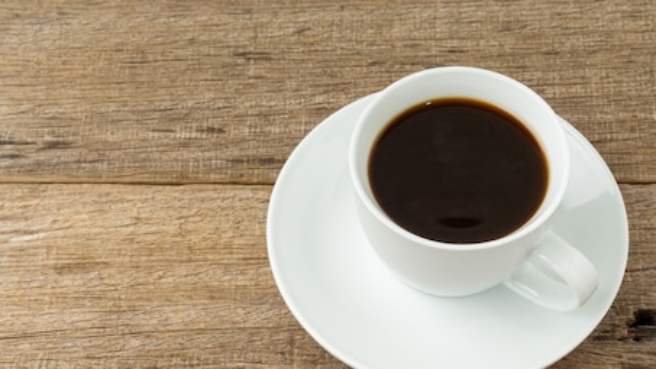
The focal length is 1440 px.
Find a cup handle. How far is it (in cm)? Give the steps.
Location: (555, 275)
Opposite edges: (509, 277), (597, 280)
Size in pixels = √((597 − 509)² + (280 − 277)²) = 88 px
True size ≈ 3.5 cm
Distance from the camera = focal length × true size ÷ size in pixels = 1440 × 3.5 ÷ 88 = 57.3 cm
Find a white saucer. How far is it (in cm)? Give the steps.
Location: (410, 314)
Opposite edges: (268, 253), (610, 306)
Size in pixels = √((610 − 268)² + (306 − 253)²) = 346 px
True size ≈ 14.1 cm
Distance from the camera = focal length × true size ÷ size in pixels = 1440 × 14.1 ÷ 346 = 58.7 cm
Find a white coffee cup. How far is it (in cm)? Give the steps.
Location: (491, 258)
Opposite edges: (396, 81), (561, 310)
Size in pixels = √((561 − 396)² + (310 − 81)²) = 282 px
True size ≈ 11.1 cm
Distance from the camera = focal length × true size ÷ size in pixels = 1440 × 11.1 ÷ 282 = 56.7 cm
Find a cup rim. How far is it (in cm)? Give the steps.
Location: (482, 245)
Opposite edges: (349, 155), (569, 164)
Size in pixels = √((569 − 349)² + (164 − 155)²) = 220 px
True size ≈ 8.5 cm
Distance from the camera = focal length × true size ÷ size in pixels = 1440 × 8.5 ÷ 220 = 55.6 cm
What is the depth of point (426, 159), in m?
0.577
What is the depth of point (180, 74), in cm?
68.2
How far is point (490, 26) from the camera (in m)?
0.683
